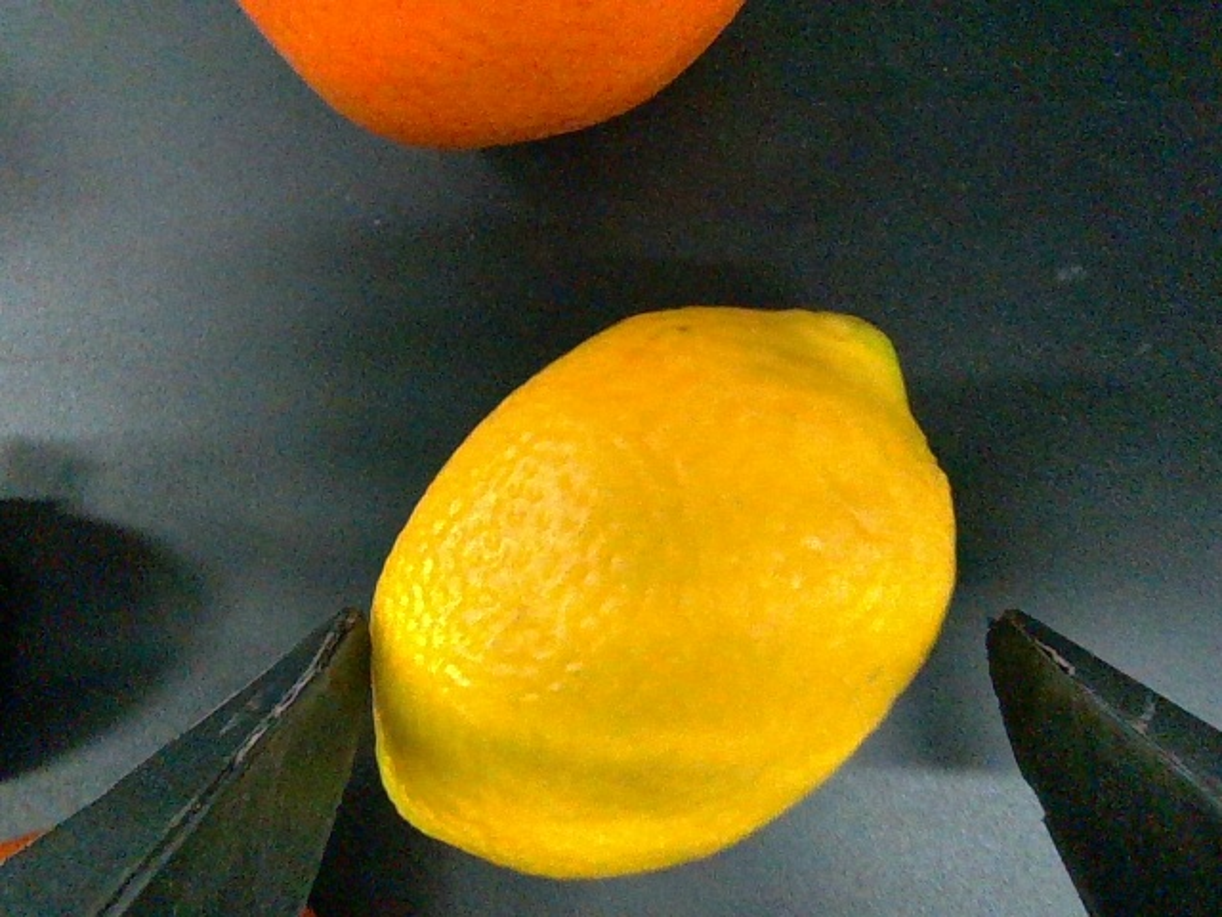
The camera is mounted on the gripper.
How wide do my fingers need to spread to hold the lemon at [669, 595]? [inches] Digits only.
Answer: 2.7
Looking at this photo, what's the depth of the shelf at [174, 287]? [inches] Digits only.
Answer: 6.1
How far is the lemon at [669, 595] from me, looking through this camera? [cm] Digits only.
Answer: 7.7
